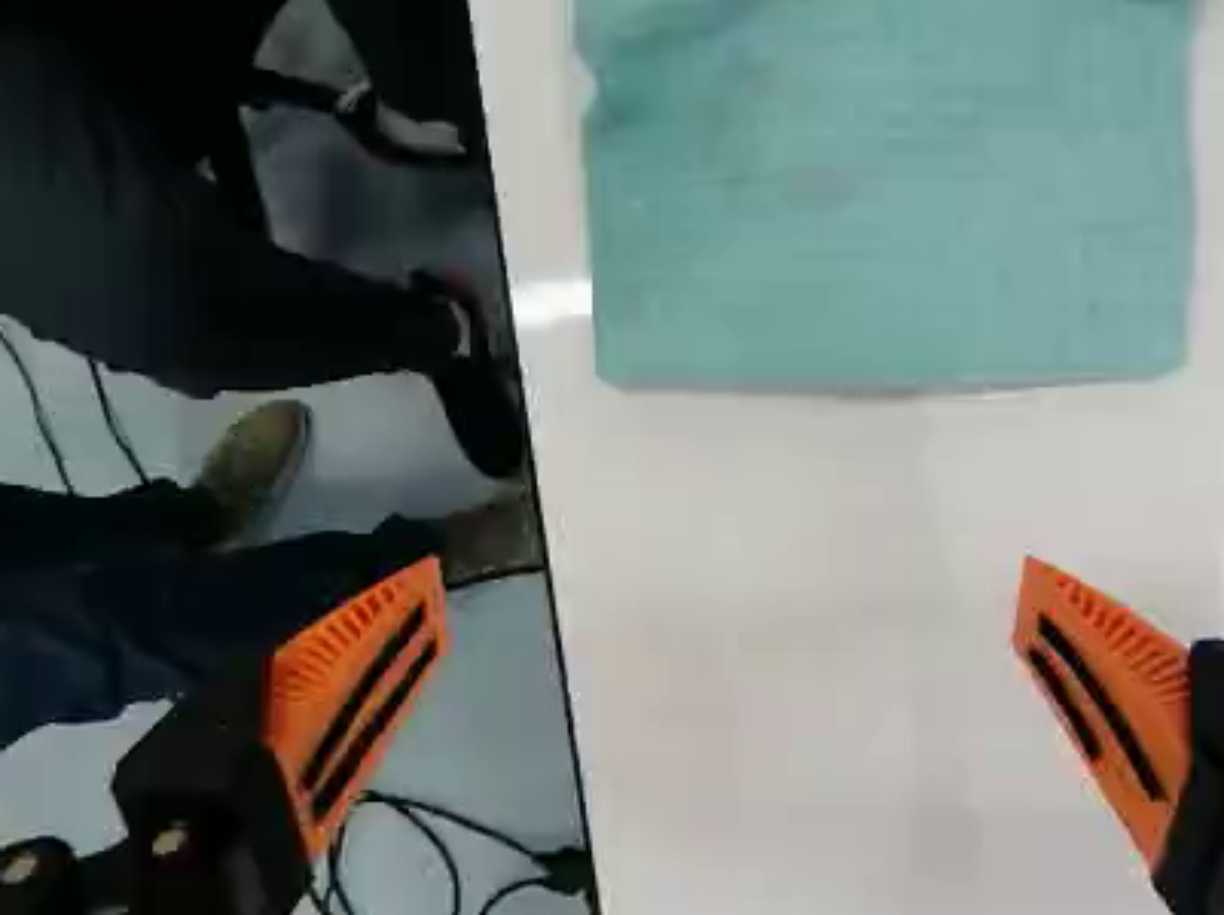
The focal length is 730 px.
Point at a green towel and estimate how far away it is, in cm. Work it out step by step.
Location: (886, 53)
Endpoints: (575, 24), (1191, 24)
Size in the image = 1191 - 575 = 616 px
Physical size ≈ 16.6 cm
Distance from the camera = focal length * physical size / size in the image = 730 * 16.6 / 616 = 19.7 cm
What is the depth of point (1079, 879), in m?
0.204
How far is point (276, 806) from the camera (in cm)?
11.4
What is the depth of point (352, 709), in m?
0.139
